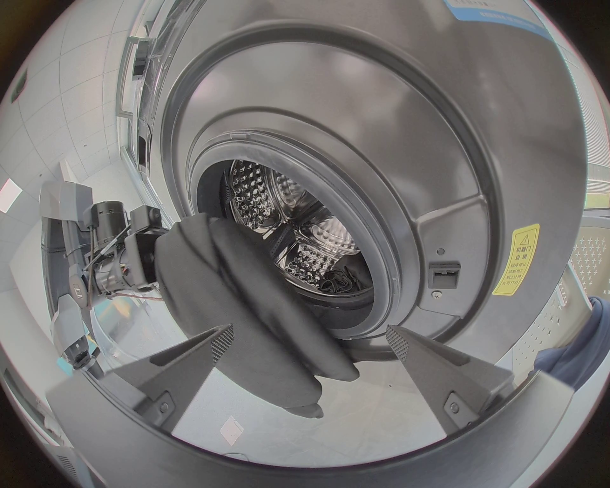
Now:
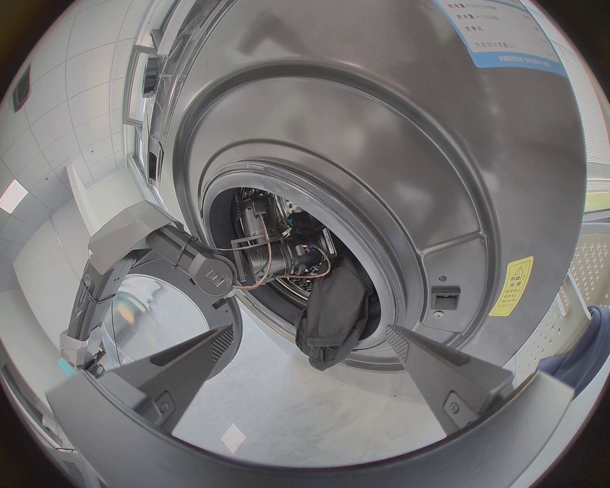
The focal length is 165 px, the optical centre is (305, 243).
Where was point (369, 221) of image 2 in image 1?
[363, 189]
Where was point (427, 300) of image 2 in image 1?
[424, 277]
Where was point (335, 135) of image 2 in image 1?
[327, 98]
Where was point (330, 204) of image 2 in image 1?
[322, 171]
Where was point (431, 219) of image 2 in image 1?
[428, 184]
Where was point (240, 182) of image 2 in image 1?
[228, 155]
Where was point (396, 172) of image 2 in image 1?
[390, 134]
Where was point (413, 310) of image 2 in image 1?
[408, 290]
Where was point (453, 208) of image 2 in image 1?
[450, 172]
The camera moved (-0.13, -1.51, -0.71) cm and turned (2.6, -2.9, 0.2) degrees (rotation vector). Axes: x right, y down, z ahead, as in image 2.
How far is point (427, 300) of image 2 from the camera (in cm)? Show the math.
Same point in image 1: (424, 277)
Lens distortion: too large to triangulate
Depth ≈ 10.9 cm
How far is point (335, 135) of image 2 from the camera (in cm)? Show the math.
Same point in image 1: (327, 98)
Lens distortion: too large to triangulate
Depth ≈ 8.1 cm
